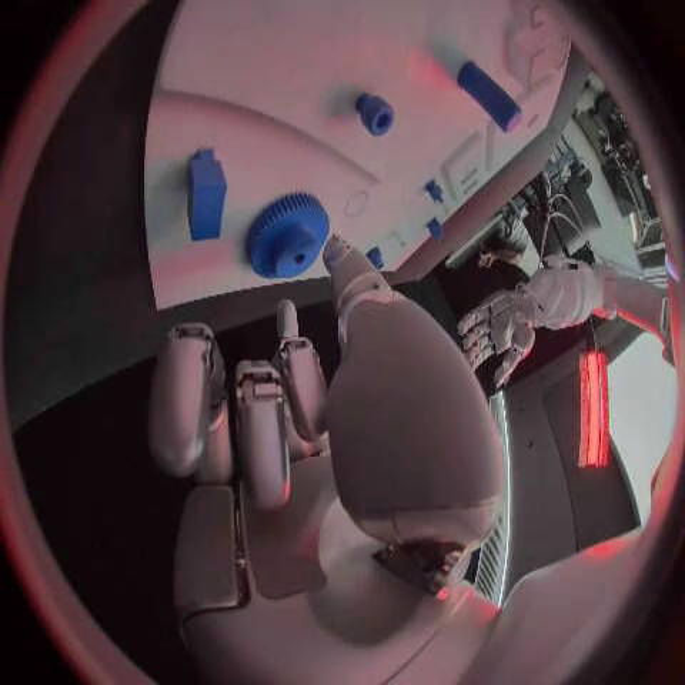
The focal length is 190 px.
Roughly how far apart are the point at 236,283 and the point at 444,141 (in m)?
0.21

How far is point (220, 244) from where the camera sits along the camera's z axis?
104 millimetres

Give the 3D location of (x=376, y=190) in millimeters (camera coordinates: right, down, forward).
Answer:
(33, -104, 145)

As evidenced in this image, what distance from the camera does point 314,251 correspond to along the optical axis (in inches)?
5.24

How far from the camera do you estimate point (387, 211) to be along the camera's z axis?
0.604ft

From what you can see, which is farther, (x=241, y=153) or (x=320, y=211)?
(x=320, y=211)

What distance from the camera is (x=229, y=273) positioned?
0.431 ft

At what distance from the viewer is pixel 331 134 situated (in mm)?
81

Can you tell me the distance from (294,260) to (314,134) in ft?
0.22

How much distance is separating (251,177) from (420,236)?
0.31 m

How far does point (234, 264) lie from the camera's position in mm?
128

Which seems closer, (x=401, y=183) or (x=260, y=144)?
(x=260, y=144)

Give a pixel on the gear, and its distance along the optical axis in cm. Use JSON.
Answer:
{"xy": [290, 236], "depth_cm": 11.0}

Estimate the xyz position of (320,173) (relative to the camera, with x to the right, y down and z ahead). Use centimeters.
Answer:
(-1.0, -8.3, 10.2)

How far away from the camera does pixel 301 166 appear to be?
0.299ft

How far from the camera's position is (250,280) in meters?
0.16

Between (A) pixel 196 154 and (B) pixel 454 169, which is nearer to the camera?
(A) pixel 196 154

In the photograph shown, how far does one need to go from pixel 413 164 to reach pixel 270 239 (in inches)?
5.21
